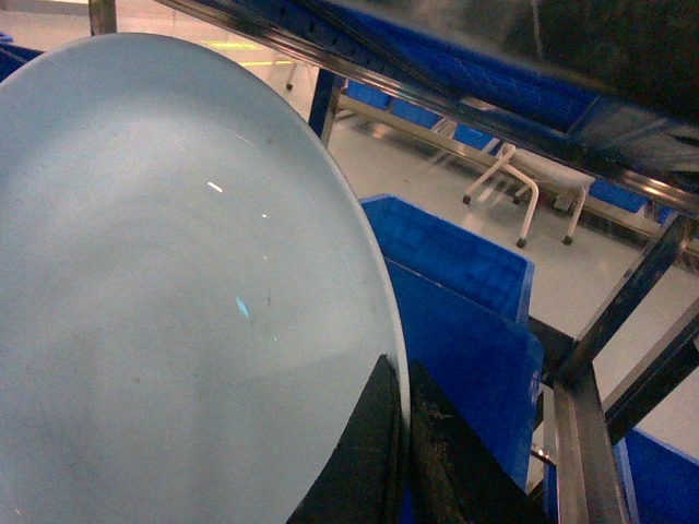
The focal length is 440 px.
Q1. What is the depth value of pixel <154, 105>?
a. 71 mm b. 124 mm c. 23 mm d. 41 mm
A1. b.

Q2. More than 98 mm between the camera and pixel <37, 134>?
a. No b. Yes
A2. b.

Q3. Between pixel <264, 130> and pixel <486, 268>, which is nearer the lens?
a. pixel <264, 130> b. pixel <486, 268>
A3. a.

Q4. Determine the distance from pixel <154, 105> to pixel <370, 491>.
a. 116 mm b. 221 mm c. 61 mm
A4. a.

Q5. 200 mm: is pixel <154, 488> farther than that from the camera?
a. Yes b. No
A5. b.

